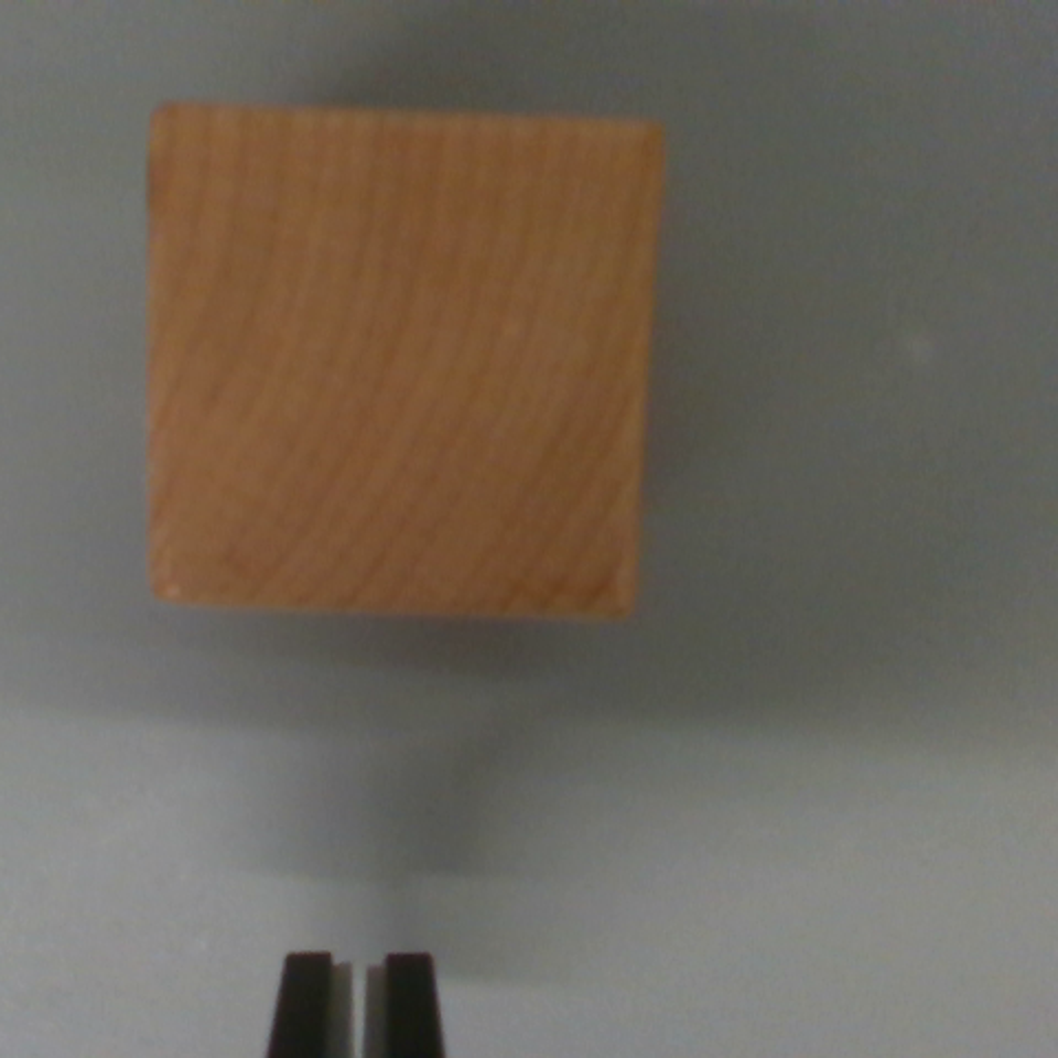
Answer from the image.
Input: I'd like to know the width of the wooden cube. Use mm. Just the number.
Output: 43
